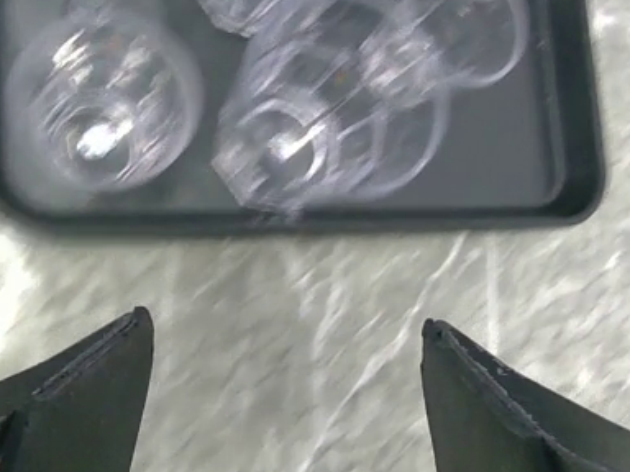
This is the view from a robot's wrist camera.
For the fingers to line up with the black tray at column 519, row 161, the hand should shift 13 cm right.
Ignoring sideways offset, the black tray at column 519, row 161 is ahead of the fingertips along the gripper's pointing direction by 21 cm.
